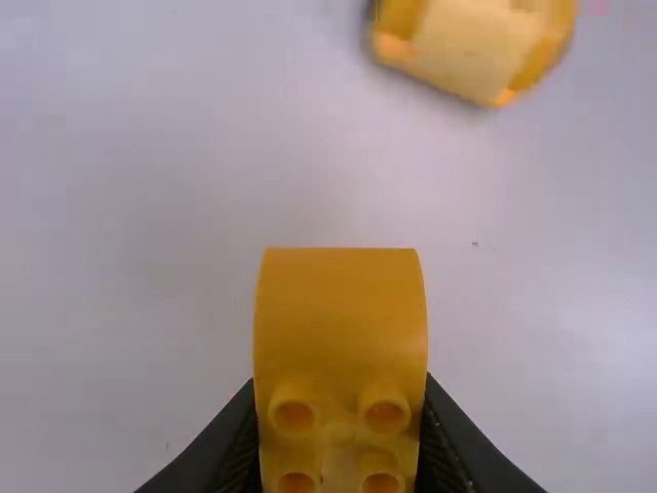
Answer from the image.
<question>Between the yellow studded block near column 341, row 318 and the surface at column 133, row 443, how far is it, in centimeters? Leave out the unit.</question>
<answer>14.8</answer>
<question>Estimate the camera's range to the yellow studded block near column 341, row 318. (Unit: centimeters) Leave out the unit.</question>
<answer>7.5</answer>
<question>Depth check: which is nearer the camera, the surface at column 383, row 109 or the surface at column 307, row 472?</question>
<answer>surface at column 307, row 472</answer>
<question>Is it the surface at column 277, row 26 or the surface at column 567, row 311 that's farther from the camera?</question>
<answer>surface at column 567, row 311</answer>
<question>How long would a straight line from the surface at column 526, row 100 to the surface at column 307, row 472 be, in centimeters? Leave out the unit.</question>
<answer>14.6</answer>
